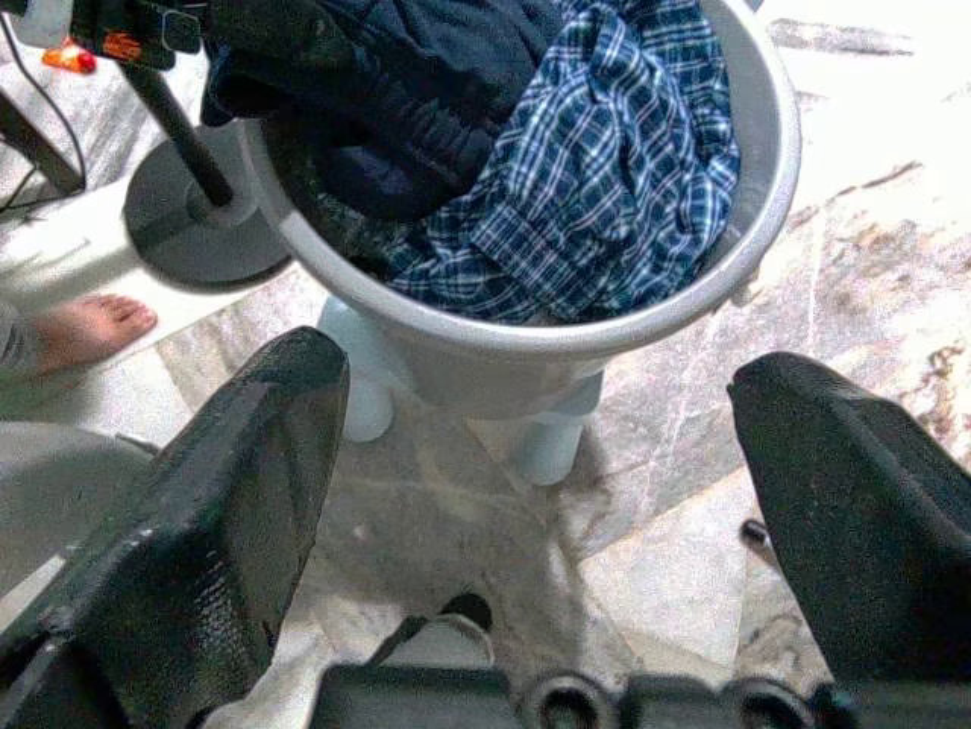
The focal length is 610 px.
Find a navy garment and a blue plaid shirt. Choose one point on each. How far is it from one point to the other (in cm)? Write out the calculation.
Navy garment: at (430, 76), depth ~ 33.3 cm
Blue plaid shirt: at (592, 216), depth ~ 36.0 cm
Difference across the image ~ 11.7 cm
Depth difference = 36.0 - 33.3 = 2.7 cm
Straight-line distance = sqrt(difference across the image**2 + depth difference**2) = sqrt(11.7**2 + 2.7**2) = 12.0 cm
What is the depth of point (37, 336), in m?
0.84
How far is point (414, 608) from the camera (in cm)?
80.6
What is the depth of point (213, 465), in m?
0.06
